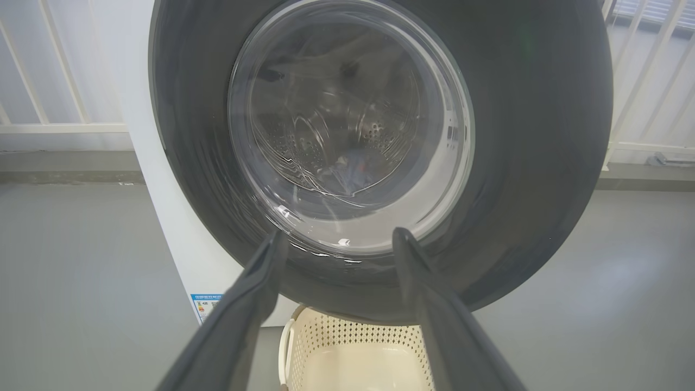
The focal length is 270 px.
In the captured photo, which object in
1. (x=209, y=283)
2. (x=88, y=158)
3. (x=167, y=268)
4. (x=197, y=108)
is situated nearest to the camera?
(x=197, y=108)

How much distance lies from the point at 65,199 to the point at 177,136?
1045 mm

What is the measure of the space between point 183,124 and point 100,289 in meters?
0.627

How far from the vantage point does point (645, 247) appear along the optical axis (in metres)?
0.914

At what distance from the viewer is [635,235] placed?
0.982 metres

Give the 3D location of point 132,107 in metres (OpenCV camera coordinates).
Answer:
(-0.281, -0.111, 0.333)

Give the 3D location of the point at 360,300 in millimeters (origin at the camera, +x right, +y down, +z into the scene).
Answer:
(17, 151, 370)

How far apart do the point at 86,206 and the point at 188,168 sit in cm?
92.0

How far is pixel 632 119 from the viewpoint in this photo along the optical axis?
1212 millimetres

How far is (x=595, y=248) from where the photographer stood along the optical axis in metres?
0.914

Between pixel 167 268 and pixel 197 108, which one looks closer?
pixel 197 108

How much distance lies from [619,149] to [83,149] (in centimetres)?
251.9

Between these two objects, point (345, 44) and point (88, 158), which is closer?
point (345, 44)

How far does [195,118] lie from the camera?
1.102 feet

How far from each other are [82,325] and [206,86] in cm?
65.4

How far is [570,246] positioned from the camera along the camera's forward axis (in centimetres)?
91.1

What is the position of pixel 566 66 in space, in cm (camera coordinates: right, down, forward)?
(16.1, -9.4, 18.8)

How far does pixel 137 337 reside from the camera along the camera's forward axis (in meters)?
0.558

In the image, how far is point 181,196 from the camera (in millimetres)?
406

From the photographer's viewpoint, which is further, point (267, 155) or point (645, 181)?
point (645, 181)

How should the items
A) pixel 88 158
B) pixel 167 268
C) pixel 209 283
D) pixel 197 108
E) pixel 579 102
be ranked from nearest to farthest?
pixel 579 102 < pixel 197 108 < pixel 209 283 < pixel 167 268 < pixel 88 158

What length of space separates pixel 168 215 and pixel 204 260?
0.105 m

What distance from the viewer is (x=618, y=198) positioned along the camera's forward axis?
1.231m
